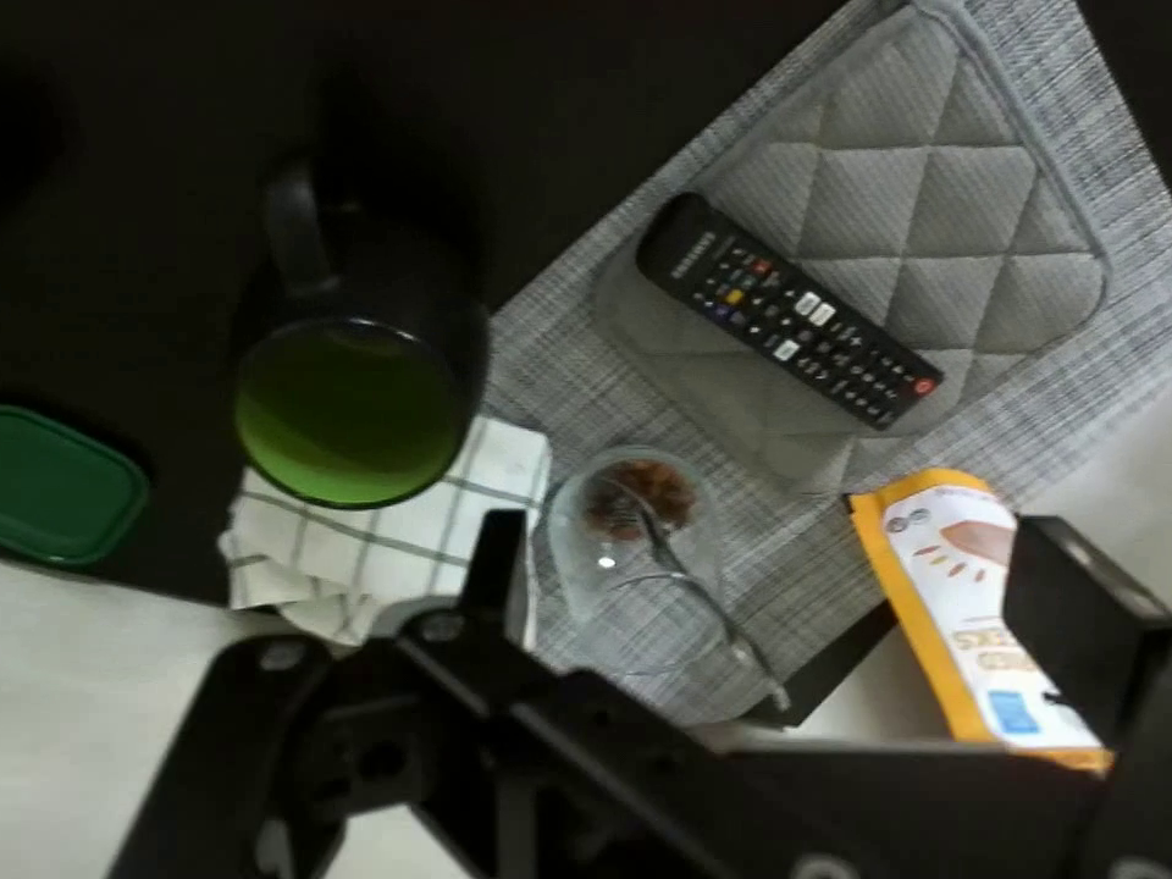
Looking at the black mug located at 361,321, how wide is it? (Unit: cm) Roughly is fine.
9 centimeters
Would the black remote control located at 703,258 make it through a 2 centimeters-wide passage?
No
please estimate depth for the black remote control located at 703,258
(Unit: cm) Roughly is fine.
39 centimeters
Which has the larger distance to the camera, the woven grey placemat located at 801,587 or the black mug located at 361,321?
The woven grey placemat
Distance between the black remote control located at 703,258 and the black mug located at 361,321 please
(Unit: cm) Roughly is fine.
16 centimeters
